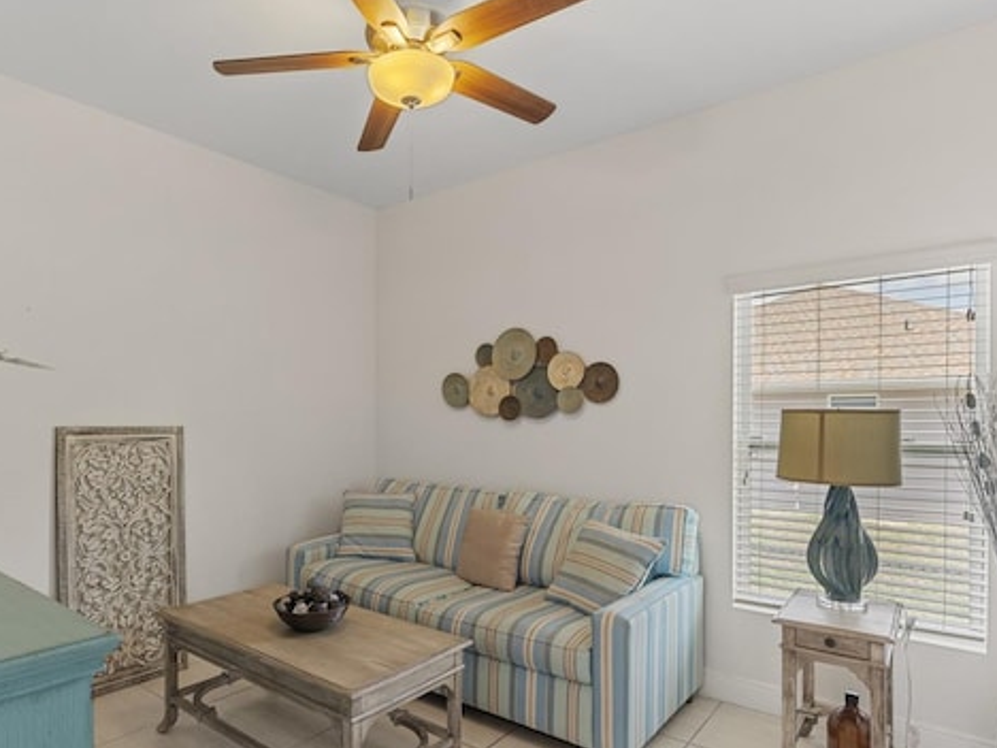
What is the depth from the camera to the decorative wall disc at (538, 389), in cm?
378.0
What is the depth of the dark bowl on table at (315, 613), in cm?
251.0
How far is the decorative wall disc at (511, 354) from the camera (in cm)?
385.7
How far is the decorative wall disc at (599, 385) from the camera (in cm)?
351.6
